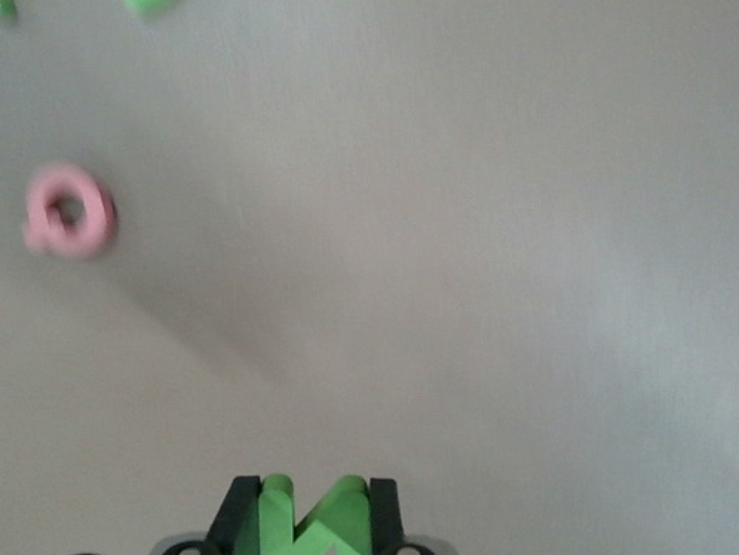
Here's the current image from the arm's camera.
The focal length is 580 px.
> Please tell me the depth of the spot at pixel x=198, y=330 as seen from the camera. [inches]
9.6in
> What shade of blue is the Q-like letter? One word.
Pink
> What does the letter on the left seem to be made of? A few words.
Plastic or foam
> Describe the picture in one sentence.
A black gripper at the bottom edge holds a green letter-like piece over a plain grey surface, with a pink Q-like letter at the left and bits of green at the top left.
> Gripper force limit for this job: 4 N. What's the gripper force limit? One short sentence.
The gripper force limit is 4 N.
